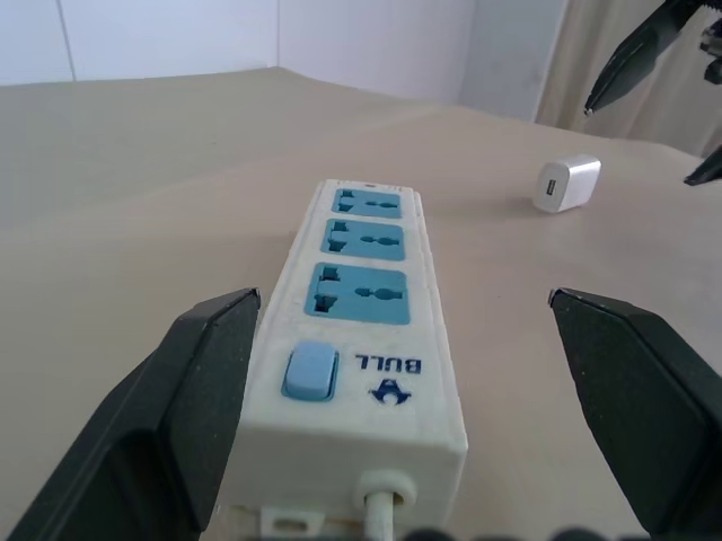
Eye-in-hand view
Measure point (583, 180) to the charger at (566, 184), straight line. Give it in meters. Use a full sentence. The segment joining point (583, 180) and the charger at (566, 184) has a length of 0.026 meters.
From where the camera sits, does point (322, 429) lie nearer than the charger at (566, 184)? yep
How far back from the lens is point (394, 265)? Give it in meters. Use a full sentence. The distance between the lens and point (394, 265) is 0.158 meters.
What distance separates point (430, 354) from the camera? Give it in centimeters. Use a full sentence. From the viewpoint of this photo, point (430, 354) is 11.7 centimeters away.
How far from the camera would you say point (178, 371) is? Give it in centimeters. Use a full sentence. Point (178, 371) appears at a camera distance of 6.4 centimeters.
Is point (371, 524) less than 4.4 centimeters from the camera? nope
